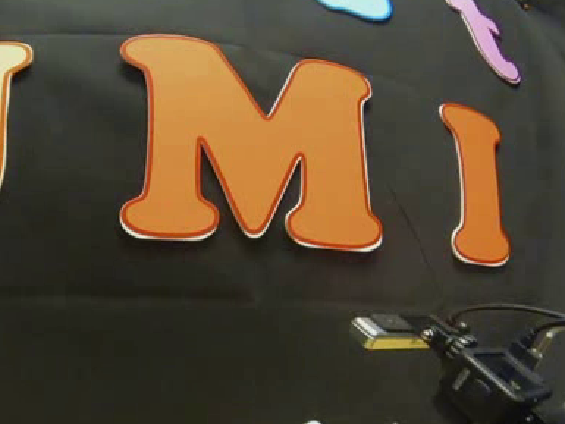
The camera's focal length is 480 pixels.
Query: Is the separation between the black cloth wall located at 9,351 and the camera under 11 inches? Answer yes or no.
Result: No
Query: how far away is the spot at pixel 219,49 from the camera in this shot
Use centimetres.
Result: I'd estimate 66.4 centimetres.
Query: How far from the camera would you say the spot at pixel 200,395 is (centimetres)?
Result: Maybe 54.3 centimetres.
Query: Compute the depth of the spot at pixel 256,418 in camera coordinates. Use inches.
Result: I'd estimate 22.5 inches.
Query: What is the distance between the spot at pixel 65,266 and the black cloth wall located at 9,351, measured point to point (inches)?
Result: Close to 5.3 inches.
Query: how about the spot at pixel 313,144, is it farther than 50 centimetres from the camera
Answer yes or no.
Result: Yes
